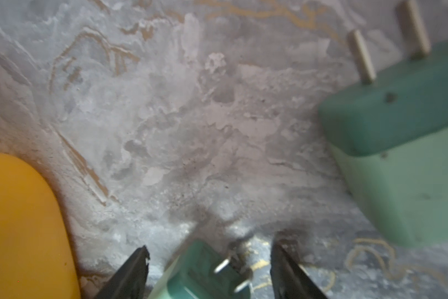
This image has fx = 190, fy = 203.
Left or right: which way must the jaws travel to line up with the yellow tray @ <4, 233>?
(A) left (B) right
A
